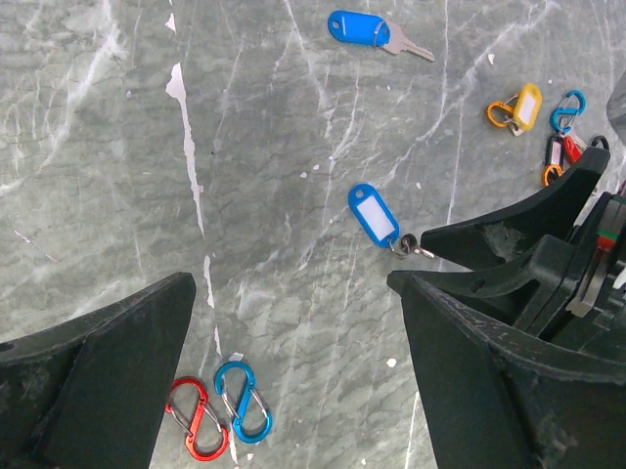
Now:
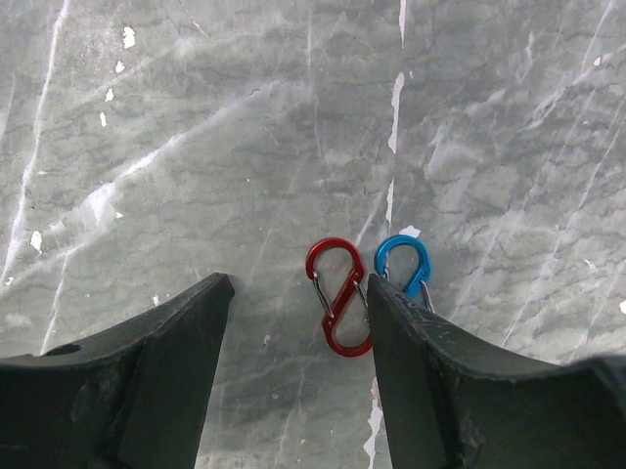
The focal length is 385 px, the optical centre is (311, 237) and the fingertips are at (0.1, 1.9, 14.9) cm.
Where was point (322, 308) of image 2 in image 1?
[183, 430]
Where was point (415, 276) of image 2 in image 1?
[245, 387]
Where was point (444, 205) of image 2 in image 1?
[256, 332]
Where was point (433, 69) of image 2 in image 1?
[228, 248]
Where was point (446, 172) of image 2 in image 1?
[252, 311]
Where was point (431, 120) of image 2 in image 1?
[234, 280]
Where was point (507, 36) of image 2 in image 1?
[271, 218]
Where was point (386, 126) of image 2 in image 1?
[204, 291]
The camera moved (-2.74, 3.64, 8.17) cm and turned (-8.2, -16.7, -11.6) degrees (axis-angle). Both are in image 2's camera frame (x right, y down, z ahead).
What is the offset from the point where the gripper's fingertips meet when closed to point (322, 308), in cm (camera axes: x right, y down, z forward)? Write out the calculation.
Same point in image 1: (183, 430)
Lens distortion: small
Without the rotation = (183, 430) rotated by (8.2, 16.7, 11.6) degrees = (276, 341)
Shift in x = 276 − 322 = -46 px
Pixels from centre = 276 − 311 = -35 px
Depth = (focal length × move right − pixels from centre × move ahead) ÷ shift = (385 × (-2.74) − (-35) × 8.17) ÷ (-46) = (-1054.9 − (-285.95)) ÷ (-46) = -768.95 ÷ (-46) = 16.7 cm
Right of the camera = (x − centre x) × depth ÷ focal length = (322 − 311) × 16.7 ÷ 385 = 0.5 cm
Down from the camera = (y − centre y) × depth ÷ focal length = (308 − 237) × 16.7 ÷ 385 = 3.1 cm
Offset = (right, down, depth) − fingertips = (0.5, 3.1, 16.7) − (0.1, 1.9, 14.9) = (0.4, 1.2, 1.8) cm
Between the fingers? no
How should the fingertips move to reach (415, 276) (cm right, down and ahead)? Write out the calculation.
Same point in image 1: (245, 387)
Lens distortion: small
Without the rotation = (245, 387) rotated by (8.2, 16.7, 11.6) degrees = (336, 320)
Shift in x = 336 − 415 = -79 px
Pixels from centre = 336 − 311 = 25 px
Depth = (focal length × move right − pixels from centre × move ahead) ÷ shift = (385 × (-2.74) − 25 × 8.17) ÷ (-79) = (-1054.9 − 204.25) ÷ (-79) = -1259.15 ÷ (-79) = 15.9 cm
Right of the camera = (x − centre x) × depth ÷ focal length = (415 − 311) × 15.9 ÷ 385 = 4.3 cm
Down from the camera = (y − centre y) × depth ÷ focal length = (276 − 237) × 15.9 ÷ 385 = 1.6 cm
Offset = (right, down, depth) − fingertips = (4.3, 1.6, 15.9) − (0.1, 1.9, 14.9) = (4.2, -0.3, 1.0) cm
Between the fingers? maybe
